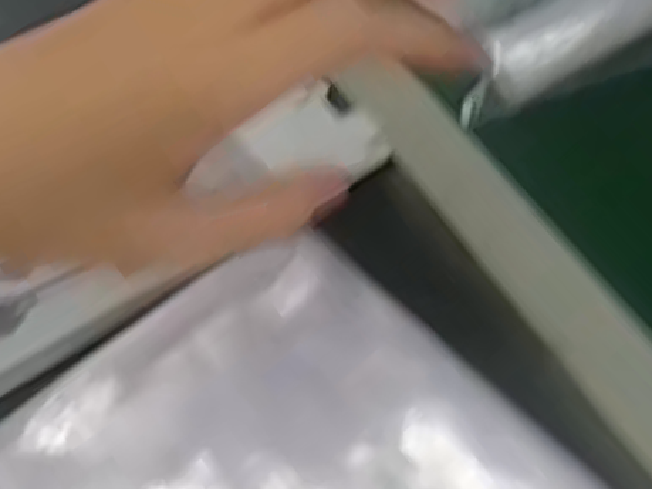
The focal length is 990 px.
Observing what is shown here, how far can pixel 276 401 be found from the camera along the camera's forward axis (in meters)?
0.33

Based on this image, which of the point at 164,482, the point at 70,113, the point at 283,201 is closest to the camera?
the point at 70,113

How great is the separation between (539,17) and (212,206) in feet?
0.68

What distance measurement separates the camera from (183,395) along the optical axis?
1.085ft

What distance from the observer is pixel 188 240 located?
271 millimetres

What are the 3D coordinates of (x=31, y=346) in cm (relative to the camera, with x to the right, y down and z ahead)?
(-10.2, 3.5, 35.2)

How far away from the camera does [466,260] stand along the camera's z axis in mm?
386

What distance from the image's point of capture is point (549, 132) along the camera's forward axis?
0.53 meters

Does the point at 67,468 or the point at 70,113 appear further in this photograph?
the point at 67,468

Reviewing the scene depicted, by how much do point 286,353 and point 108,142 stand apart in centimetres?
12.3

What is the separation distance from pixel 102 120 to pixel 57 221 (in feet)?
0.10

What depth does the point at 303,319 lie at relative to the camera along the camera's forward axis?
0.35 m

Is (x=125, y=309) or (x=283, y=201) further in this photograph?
(x=125, y=309)

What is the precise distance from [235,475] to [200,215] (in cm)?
8.9

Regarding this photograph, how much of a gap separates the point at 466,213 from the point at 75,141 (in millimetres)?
193

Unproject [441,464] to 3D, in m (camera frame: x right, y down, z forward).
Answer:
(0.036, 0.069, 0.318)

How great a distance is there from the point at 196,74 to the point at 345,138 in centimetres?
15.0

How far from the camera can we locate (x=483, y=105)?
0.41m

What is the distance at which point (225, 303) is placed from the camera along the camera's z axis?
35.4 cm

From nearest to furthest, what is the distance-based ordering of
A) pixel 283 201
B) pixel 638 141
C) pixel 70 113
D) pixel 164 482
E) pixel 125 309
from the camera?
1. pixel 70 113
2. pixel 283 201
3. pixel 164 482
4. pixel 125 309
5. pixel 638 141

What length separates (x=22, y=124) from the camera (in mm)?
238

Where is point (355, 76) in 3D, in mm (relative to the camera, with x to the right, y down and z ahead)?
(12, -68, 400)

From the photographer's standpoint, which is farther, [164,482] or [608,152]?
[608,152]
